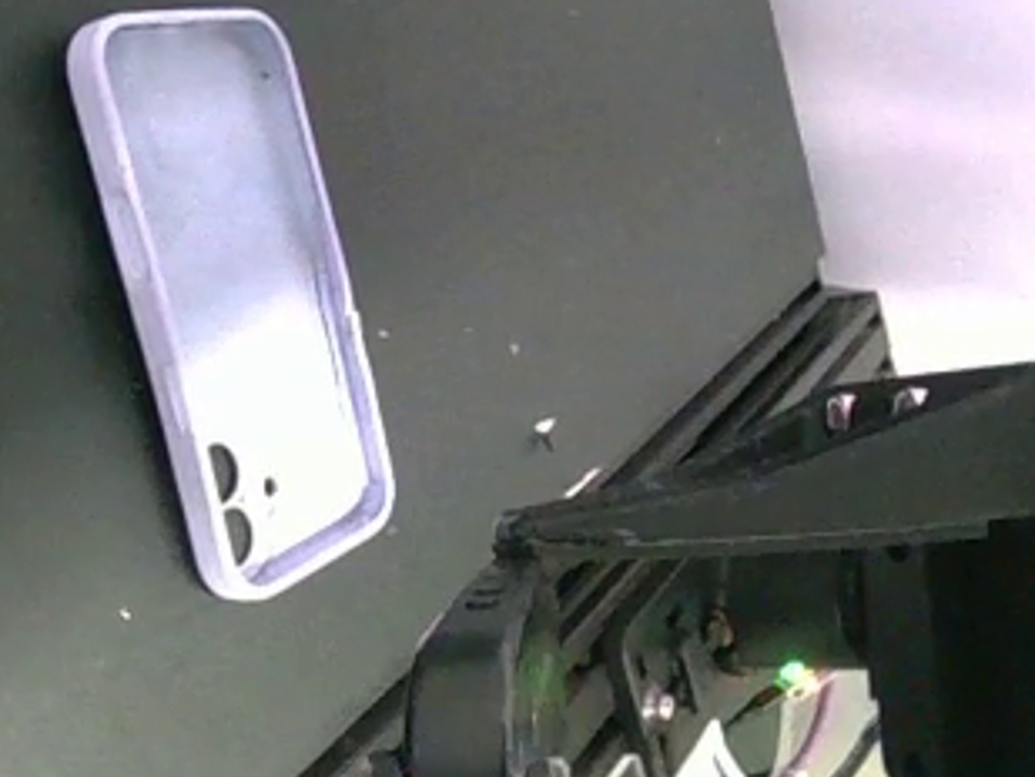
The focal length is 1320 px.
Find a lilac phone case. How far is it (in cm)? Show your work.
Position in the image: (236, 303)
Edge pixels: (166, 13), (309, 574)
Size in the image = √((309 − 166)² + (574 − 13)²) = 579 px
Real size ≈ 15.3 cm
Depth = focal length × real size ÷ size in the image = 1320 × 15.3 ÷ 579 = 34.9 cm
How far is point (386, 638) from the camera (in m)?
0.40
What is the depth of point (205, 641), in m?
0.34
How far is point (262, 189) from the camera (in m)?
0.37
